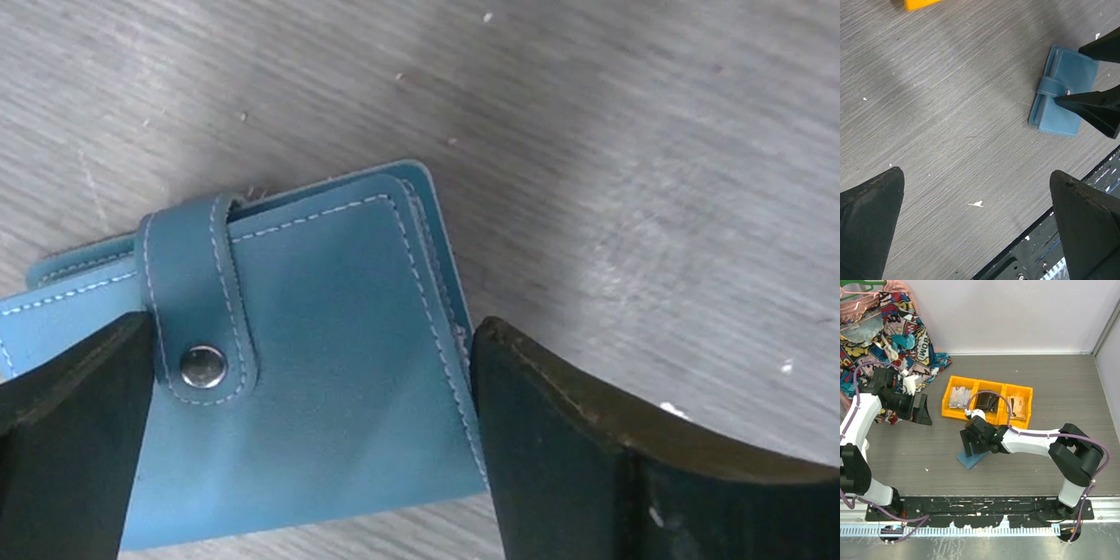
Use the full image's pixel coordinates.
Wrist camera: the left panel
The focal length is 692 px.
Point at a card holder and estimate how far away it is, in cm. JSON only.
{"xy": [294, 351], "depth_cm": 14.2}
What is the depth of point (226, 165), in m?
0.158
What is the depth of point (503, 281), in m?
0.154
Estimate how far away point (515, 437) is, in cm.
11.6
